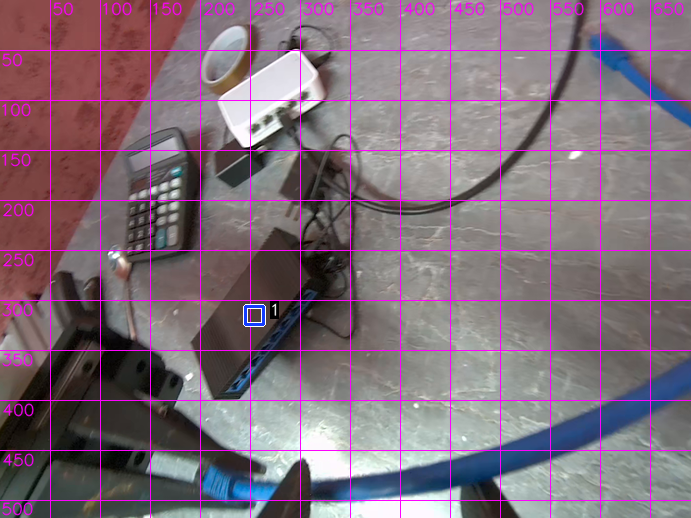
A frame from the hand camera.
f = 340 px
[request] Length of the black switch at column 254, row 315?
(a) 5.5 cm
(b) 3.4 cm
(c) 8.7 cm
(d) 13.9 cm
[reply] (d) 13.9 cm
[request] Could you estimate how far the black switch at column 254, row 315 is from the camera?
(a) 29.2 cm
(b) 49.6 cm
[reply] (a) 29.2 cm
